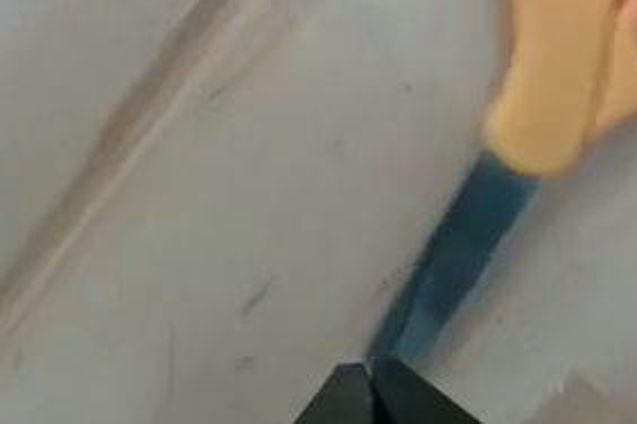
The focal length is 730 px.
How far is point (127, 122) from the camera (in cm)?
13.8
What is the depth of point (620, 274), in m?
0.143
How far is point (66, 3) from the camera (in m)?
0.134
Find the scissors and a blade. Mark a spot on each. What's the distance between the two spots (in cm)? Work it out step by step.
Scissors: pixel (583, 80), depth ≈ 13.4 cm
Blade: pixel (498, 190), depth ≈ 14.0 cm
Gap in the image plane ≈ 2.4 cm
Depth gap = 14.0 − 13.4 = 0.6 cm
Distance = √(gap in the image plane² + depth gap²) = √(2.4² + 0.6²) = 2.5 cm
